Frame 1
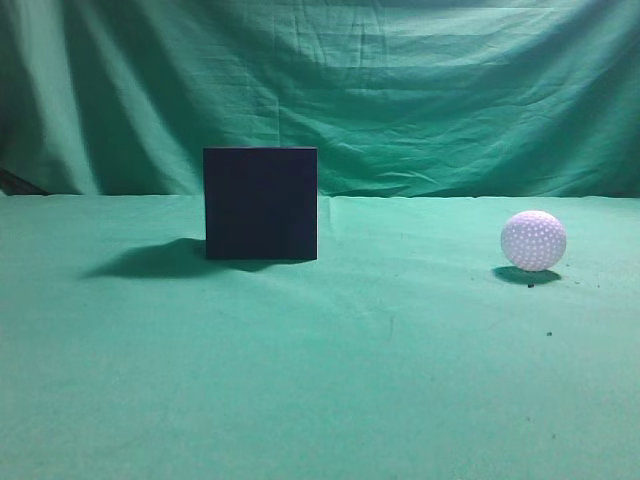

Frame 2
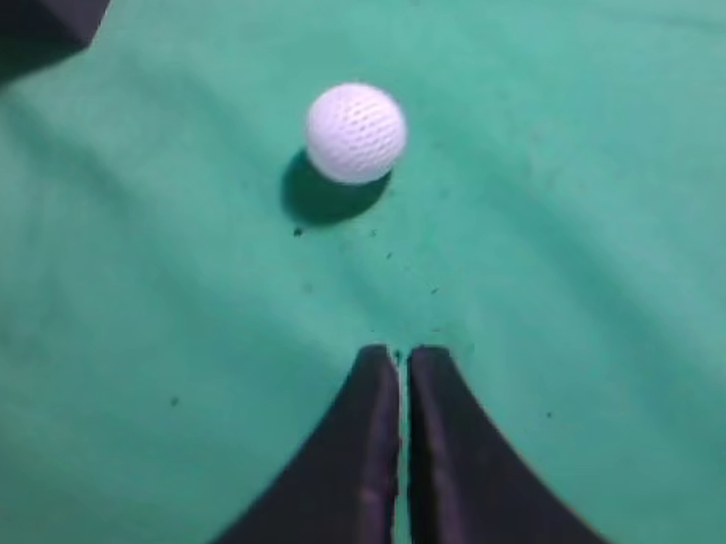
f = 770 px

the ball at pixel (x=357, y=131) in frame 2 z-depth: 29 centimetres.
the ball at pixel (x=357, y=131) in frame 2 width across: 4 centimetres.
